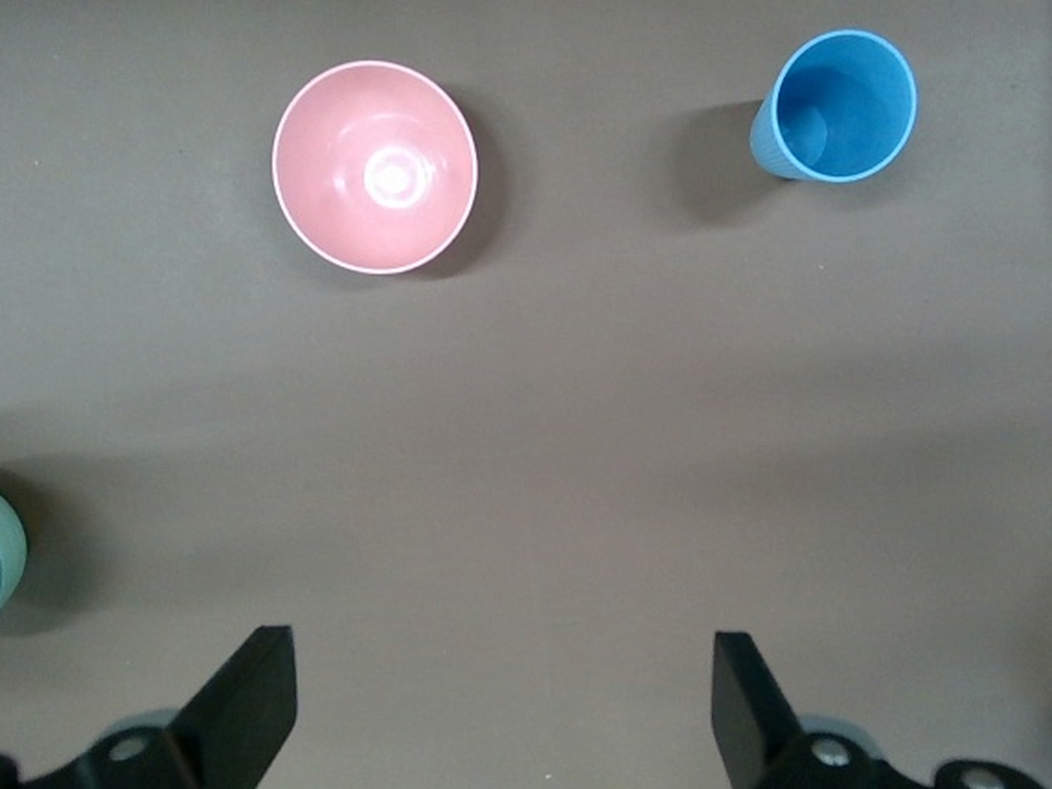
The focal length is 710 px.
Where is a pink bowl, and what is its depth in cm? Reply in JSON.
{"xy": [376, 171], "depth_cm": 50.5}
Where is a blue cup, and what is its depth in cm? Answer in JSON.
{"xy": [837, 116], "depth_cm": 48.5}
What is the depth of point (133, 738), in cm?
10.8
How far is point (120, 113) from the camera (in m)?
0.517
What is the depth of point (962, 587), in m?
0.564
